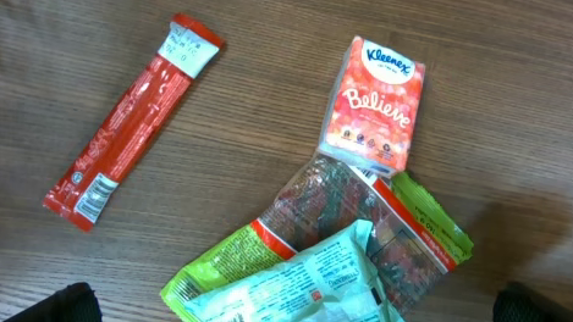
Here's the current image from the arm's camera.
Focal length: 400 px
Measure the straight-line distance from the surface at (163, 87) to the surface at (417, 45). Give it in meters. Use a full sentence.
The direct distance between the surface at (163, 87) and the surface at (417, 45) works out to 0.172 m.
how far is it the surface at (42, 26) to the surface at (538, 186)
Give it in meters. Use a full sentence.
The straight-line distance between the surface at (42, 26) and the surface at (538, 186) is 0.359 m.
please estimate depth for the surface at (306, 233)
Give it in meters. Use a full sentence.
The estimated depth of the surface at (306, 233) from the camera is 0.257 m.
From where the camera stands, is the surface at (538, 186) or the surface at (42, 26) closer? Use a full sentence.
Of the surface at (538, 186) and the surface at (42, 26), the shallower in depth is the surface at (42, 26).
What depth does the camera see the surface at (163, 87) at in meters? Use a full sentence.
The distance from the camera to the surface at (163, 87) is 0.248 m.
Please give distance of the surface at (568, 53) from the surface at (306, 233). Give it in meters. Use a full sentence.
The real-world distance between the surface at (568, 53) and the surface at (306, 233) is approximately 0.233 m.
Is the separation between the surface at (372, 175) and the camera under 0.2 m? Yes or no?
no
